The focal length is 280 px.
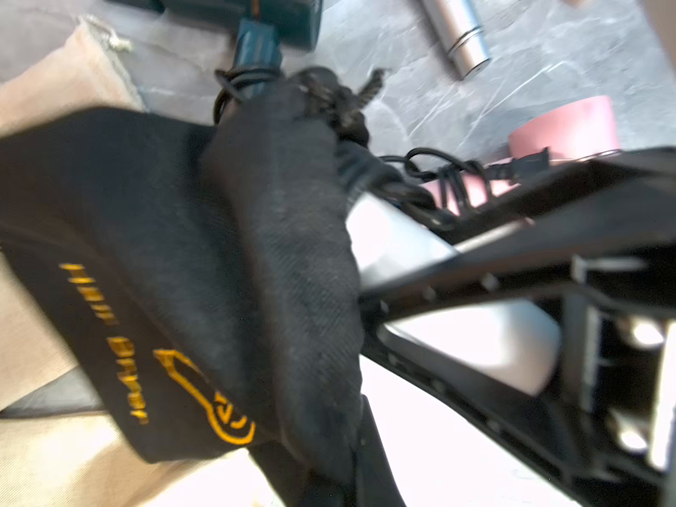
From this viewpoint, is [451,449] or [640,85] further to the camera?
[640,85]

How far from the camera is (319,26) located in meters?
0.244

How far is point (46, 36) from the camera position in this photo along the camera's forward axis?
239mm

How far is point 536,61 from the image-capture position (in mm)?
260

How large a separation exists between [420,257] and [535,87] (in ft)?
0.924

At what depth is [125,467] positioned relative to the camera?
221mm

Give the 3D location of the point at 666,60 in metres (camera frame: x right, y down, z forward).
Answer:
(0.331, -0.181, 0.268)

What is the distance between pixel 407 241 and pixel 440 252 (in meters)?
0.011

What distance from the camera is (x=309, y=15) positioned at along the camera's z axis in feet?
0.658

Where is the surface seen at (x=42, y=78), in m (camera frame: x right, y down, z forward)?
(-0.225, -0.126, 0.226)

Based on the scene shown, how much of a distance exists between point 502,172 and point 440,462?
0.229 m

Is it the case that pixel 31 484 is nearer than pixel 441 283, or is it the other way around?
pixel 441 283

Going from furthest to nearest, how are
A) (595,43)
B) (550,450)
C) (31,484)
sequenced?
1. (595,43)
2. (31,484)
3. (550,450)

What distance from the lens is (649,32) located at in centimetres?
26.8

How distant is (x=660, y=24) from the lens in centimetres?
26.9

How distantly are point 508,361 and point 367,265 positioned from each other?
0.149ft

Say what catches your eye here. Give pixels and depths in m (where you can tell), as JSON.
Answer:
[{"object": "microphone", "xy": [458, 36], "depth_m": 0.232}, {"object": "white dryer", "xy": [481, 346]}, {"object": "black bag", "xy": [165, 229]}]

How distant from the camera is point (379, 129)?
0.250 meters
